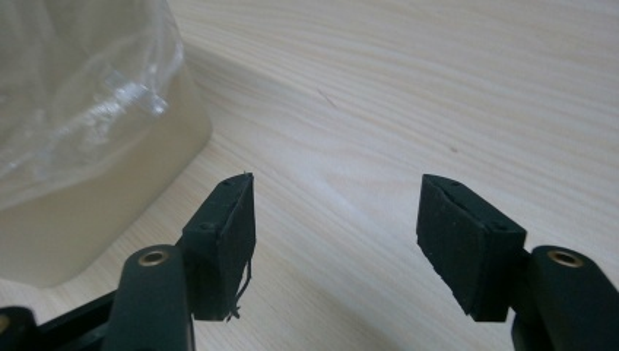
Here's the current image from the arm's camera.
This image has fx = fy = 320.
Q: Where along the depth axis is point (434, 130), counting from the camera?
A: It's 19.6 centimetres away.
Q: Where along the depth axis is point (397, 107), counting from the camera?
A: It's 21.1 centimetres away.
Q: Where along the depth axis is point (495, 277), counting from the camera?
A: It's 7.0 centimetres away.
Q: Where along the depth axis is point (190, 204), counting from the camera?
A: It's 18.8 centimetres away.
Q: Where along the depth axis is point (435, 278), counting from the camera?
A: It's 14.8 centimetres away.
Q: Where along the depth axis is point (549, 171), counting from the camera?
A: It's 17.2 centimetres away.
